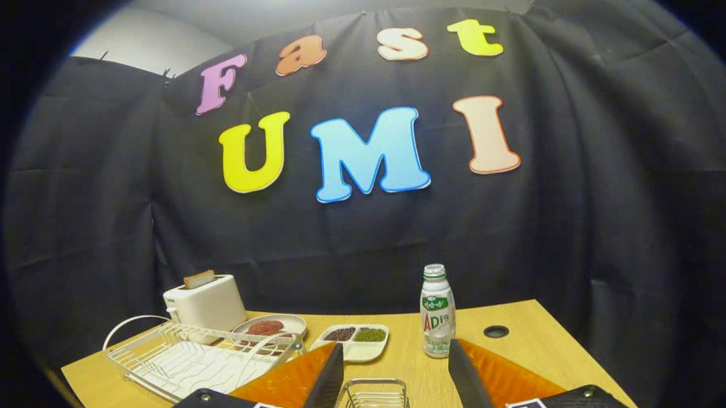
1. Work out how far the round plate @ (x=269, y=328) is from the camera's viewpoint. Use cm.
59.1 cm
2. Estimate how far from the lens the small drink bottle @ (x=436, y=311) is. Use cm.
39.6 cm
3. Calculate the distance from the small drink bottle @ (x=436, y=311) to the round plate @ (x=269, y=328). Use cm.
44.3 cm
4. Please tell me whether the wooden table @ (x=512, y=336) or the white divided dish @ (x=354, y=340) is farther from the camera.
the white divided dish
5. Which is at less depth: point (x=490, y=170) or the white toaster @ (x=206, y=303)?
the white toaster @ (x=206, y=303)
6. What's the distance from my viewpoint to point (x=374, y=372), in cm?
38.6 cm
